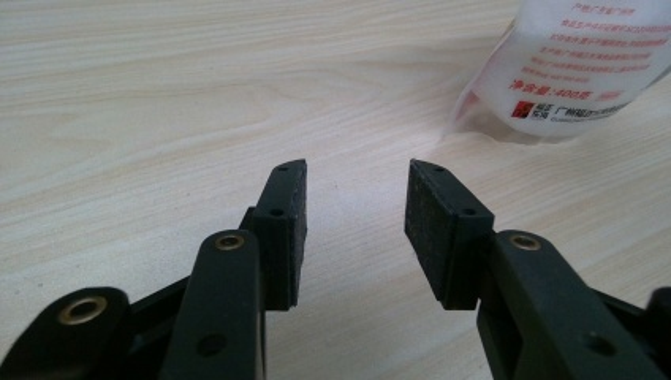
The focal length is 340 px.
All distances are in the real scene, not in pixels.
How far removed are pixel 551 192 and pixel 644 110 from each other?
11.1cm

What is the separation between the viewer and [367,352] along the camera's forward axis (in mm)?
121

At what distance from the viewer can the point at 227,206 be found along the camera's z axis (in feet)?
0.470

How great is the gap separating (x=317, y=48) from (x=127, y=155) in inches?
4.71

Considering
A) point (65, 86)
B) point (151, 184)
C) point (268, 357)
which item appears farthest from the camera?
point (65, 86)

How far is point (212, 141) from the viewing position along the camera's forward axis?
16.0cm

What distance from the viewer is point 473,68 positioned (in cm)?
21.5

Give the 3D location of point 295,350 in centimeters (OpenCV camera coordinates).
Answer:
(-1.4, 5.5, 11.8)

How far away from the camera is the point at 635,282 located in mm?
150

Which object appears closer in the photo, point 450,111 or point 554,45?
point 554,45

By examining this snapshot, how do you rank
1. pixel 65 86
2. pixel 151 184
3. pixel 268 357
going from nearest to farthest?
pixel 268 357, pixel 151 184, pixel 65 86

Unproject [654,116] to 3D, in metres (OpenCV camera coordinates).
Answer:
(0.199, -0.046, 0.213)

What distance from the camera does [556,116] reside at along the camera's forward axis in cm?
16.7

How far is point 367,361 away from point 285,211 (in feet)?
0.234

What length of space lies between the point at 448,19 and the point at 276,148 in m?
0.165

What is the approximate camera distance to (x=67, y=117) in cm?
15.6

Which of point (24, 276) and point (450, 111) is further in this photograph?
point (450, 111)

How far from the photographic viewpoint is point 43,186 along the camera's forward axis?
0.451 ft

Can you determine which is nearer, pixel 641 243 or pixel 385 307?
pixel 385 307

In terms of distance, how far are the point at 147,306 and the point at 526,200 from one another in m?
0.164

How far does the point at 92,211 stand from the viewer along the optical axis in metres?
0.135

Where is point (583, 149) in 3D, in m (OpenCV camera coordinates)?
(0.138, -0.023, 0.190)

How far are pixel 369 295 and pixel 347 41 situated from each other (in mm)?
154
